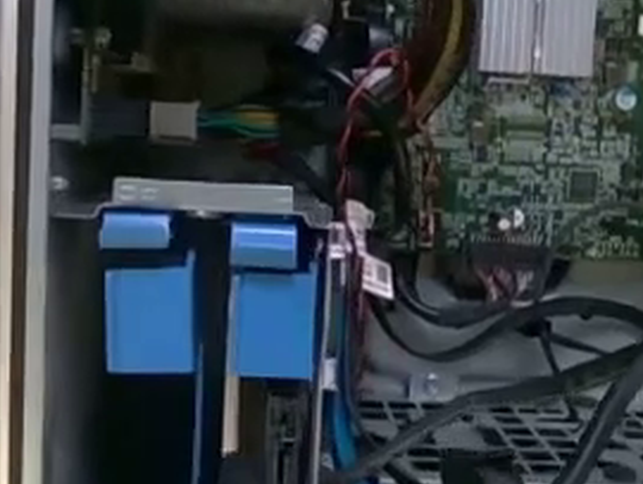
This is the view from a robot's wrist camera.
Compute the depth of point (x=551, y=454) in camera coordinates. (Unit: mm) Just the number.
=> 336
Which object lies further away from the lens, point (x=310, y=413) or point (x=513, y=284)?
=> point (x=513, y=284)
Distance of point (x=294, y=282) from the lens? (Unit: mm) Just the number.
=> 234
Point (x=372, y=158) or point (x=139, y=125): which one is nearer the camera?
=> point (x=139, y=125)
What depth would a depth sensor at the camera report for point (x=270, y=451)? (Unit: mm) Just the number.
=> 245
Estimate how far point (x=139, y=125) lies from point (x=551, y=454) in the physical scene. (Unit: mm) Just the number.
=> 186
